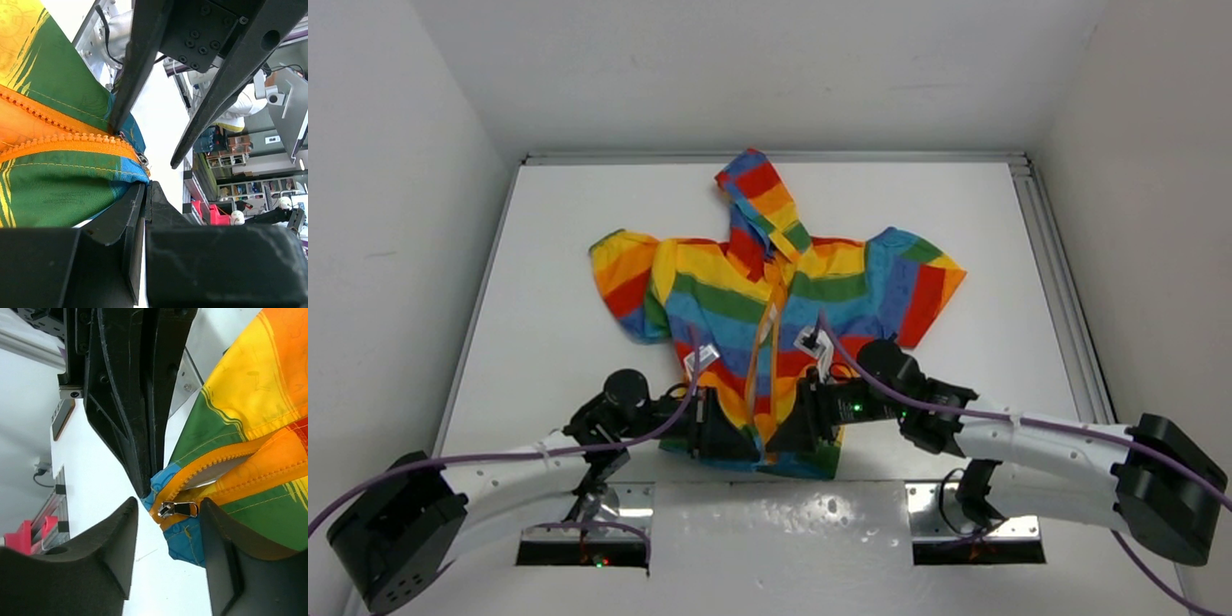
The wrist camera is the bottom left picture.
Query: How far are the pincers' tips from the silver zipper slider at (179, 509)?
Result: 0.008m
